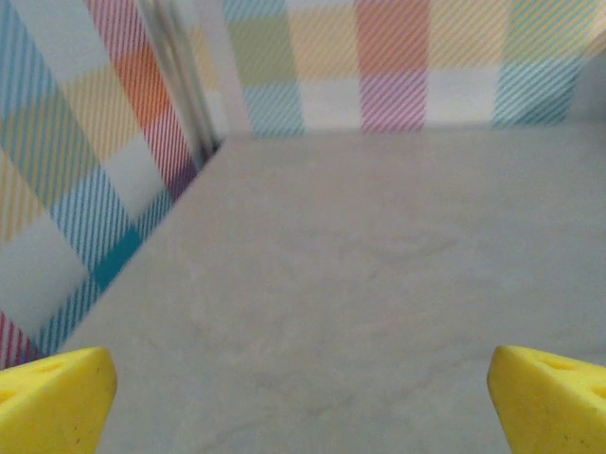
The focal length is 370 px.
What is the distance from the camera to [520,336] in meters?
0.254

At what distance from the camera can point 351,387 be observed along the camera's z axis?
0.247 m

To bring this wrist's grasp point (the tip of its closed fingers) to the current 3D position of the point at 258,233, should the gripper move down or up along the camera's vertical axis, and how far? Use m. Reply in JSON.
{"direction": "up", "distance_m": 0.030}

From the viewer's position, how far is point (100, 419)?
0.290 ft

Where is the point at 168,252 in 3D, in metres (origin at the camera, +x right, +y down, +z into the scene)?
(-0.137, 0.025, 0.393)

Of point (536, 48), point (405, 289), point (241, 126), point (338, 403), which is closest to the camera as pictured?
point (338, 403)

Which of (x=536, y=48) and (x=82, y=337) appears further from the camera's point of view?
(x=536, y=48)

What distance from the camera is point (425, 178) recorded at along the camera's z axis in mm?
421

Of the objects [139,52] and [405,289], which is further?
[139,52]

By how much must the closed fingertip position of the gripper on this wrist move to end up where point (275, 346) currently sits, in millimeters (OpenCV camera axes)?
(-18, 54, 188)

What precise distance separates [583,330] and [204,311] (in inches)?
11.16

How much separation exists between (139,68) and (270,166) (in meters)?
0.221

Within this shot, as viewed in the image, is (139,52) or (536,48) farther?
(139,52)

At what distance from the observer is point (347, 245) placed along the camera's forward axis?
35.5cm

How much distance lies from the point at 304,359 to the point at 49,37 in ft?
1.287

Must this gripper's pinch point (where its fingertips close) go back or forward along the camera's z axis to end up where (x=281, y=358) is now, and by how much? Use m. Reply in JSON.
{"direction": "forward", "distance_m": 0.179}

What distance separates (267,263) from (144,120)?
29.8 centimetres

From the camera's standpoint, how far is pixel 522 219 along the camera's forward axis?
34.2 cm

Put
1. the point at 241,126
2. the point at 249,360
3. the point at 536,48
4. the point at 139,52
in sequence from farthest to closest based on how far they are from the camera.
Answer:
1. the point at 241,126
2. the point at 139,52
3. the point at 536,48
4. the point at 249,360

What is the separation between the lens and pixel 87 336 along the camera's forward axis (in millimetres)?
319

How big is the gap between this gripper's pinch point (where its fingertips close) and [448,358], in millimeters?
195

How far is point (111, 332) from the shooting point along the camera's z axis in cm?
31.9

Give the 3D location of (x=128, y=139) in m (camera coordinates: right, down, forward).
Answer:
(-0.218, -0.114, 0.476)

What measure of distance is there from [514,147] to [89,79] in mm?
497

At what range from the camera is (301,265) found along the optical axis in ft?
1.129

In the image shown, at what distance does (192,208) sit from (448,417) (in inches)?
13.59

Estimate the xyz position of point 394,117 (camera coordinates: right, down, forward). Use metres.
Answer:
(0.137, -0.157, 0.528)
